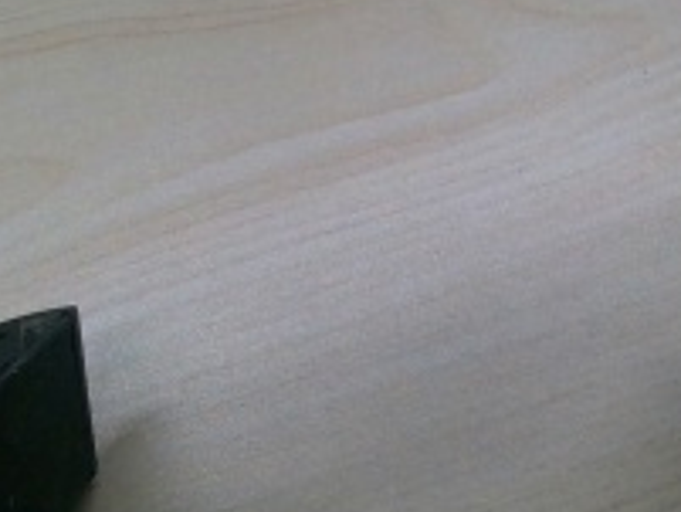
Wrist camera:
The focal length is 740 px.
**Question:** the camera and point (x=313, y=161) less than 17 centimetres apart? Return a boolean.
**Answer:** true

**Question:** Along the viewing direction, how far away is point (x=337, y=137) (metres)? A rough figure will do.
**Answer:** 0.12

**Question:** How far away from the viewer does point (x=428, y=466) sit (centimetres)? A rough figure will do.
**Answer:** 9

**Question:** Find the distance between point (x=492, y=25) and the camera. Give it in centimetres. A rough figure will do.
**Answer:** 14

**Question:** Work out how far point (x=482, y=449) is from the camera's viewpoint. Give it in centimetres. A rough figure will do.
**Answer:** 9

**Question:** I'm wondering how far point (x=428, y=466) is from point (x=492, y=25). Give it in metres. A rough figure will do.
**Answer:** 0.08

